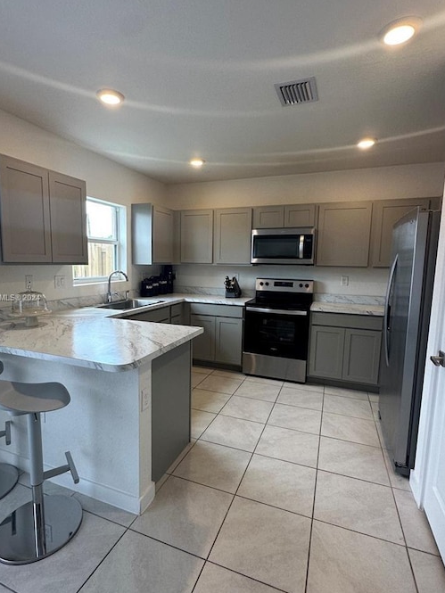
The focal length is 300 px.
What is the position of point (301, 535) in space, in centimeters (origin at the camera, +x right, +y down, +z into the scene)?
(41, 125, 158)

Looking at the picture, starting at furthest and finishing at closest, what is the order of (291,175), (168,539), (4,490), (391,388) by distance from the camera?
(291,175) > (391,388) > (4,490) > (168,539)

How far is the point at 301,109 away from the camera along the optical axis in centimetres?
232

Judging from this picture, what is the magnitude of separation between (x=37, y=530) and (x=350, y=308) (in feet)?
10.8

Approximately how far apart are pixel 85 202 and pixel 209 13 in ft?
6.04

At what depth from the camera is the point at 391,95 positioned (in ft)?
7.04

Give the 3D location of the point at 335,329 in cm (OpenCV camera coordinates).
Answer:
(125, 37, 340)

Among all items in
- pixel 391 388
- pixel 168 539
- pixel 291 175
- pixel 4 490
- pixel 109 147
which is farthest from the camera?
pixel 291 175

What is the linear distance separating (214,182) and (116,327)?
3048 millimetres

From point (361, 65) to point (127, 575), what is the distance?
2932 millimetres

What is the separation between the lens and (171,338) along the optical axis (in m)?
1.82

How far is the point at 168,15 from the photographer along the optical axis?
1423mm

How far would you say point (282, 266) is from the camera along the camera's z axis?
4.15m

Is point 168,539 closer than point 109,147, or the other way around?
point 168,539

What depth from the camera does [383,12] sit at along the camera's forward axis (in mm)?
1432

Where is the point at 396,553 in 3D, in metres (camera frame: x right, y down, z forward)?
(0.85, 1.27, 1.51)

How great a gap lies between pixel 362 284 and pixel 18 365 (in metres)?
3.71

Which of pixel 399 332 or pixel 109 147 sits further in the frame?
pixel 109 147

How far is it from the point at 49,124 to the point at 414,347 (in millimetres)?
3324

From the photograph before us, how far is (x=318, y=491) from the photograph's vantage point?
6.22 ft

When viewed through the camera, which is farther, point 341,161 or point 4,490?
point 341,161

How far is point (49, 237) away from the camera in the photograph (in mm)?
2440

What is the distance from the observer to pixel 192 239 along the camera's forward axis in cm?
426
